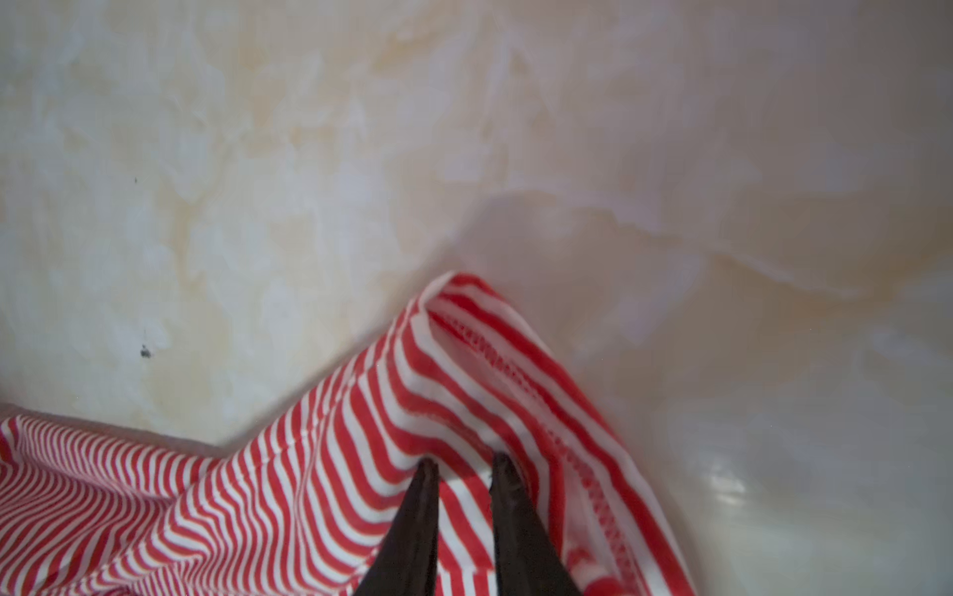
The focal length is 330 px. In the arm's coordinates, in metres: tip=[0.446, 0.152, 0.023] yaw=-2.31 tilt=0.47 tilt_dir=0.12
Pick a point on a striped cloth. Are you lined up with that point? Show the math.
Striped cloth: at (124, 516)
Going straight down, the gripper lands at: (471, 474)
Offset right in the picture ≈ -0.211 m
Offset up in the picture ≈ -0.085 m
Picture right, in the arm's axes = (cos(yaw), sin(yaw)) = (cos(-2.31), sin(-2.31)) = (-0.674, -0.739)
Picture up, in the arm's axes = (-sin(yaw), cos(yaw)) = (0.739, -0.674)
Move = offset right · picture right + offset up · picture up = -0.211 · (-0.674, -0.739) + (-0.085) · (0.739, -0.674) = (0.079, 0.213) m
New position = tip + move = (0.446, 0.152) + (0.079, 0.213) = (0.525, 0.365) m
Distance to move = √(0.079² + 0.213²) = 0.227 m
Lined up (within 0.02 m)? 0.227 ≥ 0.02, so no
